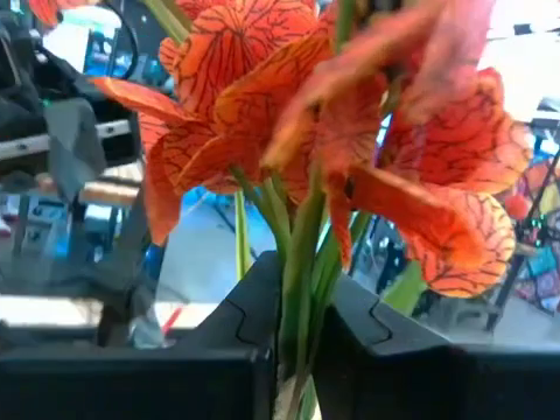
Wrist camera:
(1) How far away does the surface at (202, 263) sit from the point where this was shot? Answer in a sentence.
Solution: The surface at (202, 263) lies at roughly 3.07 m from the camera.
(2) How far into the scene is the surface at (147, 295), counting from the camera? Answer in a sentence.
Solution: The surface at (147, 295) has a depth from the camera of 0.59 m.
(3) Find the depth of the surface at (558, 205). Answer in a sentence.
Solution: The range from the camera to the surface at (558, 205) is 4.04 m.
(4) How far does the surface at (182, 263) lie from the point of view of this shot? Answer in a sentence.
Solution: The distance between the camera and the surface at (182, 263) comes out to 2.96 m.
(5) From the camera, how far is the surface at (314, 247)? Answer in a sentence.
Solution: The surface at (314, 247) has a depth from the camera of 0.08 m.
